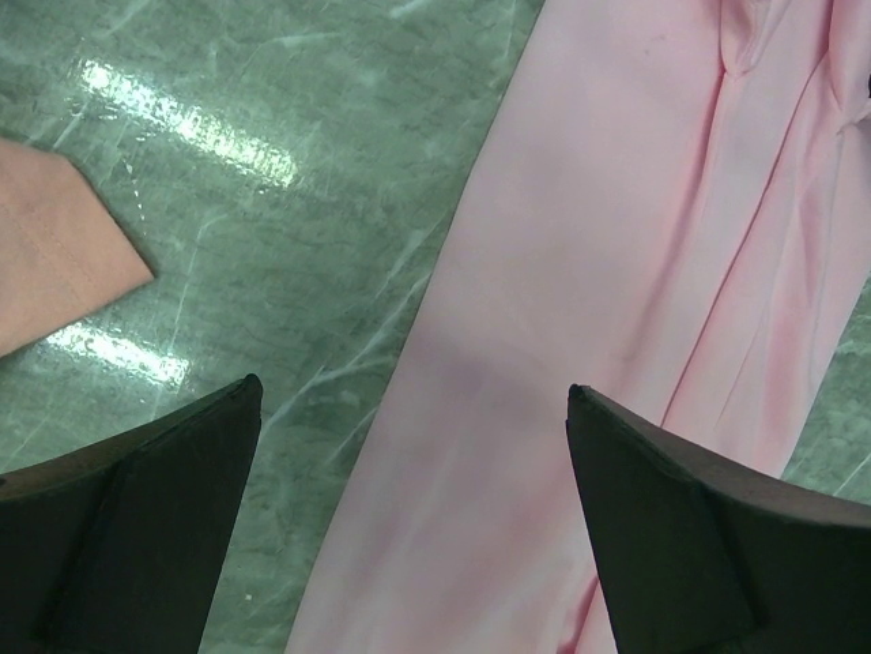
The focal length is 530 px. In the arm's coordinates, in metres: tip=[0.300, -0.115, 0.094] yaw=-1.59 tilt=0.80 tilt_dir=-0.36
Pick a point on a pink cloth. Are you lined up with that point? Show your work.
Pink cloth: pixel (658, 245)
Going straight down, the gripper lands at: (356, 346)
Offset right in the image ~ 0.147 m
Offset up in the image ~ 0.045 m
Image right, in the arm's axes = (cos(yaw), sin(yaw)) = (cos(-1.59), sin(-1.59)) = (-0.019, -1.000)
Image up, in the arm's axes = (-sin(yaw), cos(yaw)) = (1.000, -0.019)
Move = offset right * image right + offset up * image up = 0.147 * (-0.019, -1.000) + 0.045 * (1.000, -0.019) = (0.042, -0.148) m
Goal = tip + move = (0.300, -0.115) + (0.042, -0.148) = (0.342, -0.263) m
Distance to move = sqrt(0.042**2 + (-0.148)**2) = 0.154 m
Lined up (within 0.02 m)? 0.154 >= 0.02, so no
